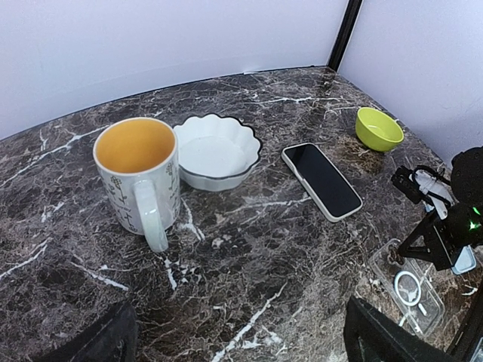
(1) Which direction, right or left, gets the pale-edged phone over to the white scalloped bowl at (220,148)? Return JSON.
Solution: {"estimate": "left"}
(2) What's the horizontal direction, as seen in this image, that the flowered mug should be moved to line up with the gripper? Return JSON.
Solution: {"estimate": "right"}
